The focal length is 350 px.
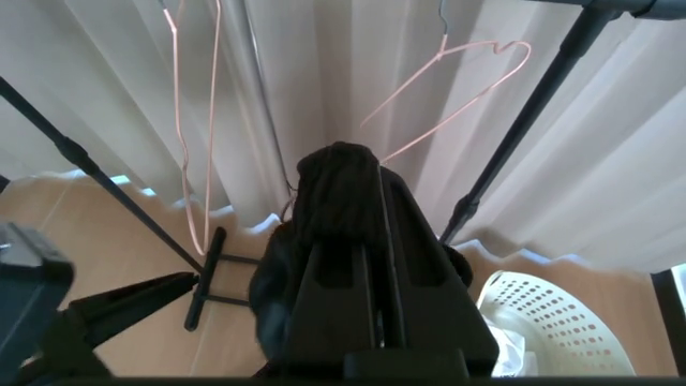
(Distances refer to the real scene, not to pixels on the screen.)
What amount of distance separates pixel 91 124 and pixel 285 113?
707 mm

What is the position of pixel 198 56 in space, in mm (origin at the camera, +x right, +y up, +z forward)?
(-330, 314, 791)

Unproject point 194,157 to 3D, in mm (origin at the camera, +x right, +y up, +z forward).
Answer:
(-503, 125, 1176)

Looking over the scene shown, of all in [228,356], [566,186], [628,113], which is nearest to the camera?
[628,113]

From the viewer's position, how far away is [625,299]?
4.467 feet

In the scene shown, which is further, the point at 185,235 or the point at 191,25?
the point at 185,235

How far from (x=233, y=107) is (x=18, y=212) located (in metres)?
1.34

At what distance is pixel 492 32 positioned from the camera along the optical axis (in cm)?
61.1

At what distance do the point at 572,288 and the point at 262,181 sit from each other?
1285mm

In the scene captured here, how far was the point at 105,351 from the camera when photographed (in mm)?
1255

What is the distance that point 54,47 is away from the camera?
0.83 metres

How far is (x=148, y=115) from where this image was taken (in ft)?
3.26

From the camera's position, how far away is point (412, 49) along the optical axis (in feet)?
2.31

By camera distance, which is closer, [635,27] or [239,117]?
[635,27]

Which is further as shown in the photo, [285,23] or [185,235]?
[185,235]

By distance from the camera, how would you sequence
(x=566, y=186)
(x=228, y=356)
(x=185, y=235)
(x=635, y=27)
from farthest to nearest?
1. (x=185, y=235)
2. (x=228, y=356)
3. (x=566, y=186)
4. (x=635, y=27)

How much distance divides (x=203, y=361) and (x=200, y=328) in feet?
0.39

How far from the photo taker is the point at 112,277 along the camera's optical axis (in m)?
1.40

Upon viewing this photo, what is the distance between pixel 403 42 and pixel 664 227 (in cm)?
104.9

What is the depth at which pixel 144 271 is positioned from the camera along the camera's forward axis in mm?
1413

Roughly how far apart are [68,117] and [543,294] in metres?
1.61

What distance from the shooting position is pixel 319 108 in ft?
2.97

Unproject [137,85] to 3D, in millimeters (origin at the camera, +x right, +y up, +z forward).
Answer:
(-534, 282, 897)
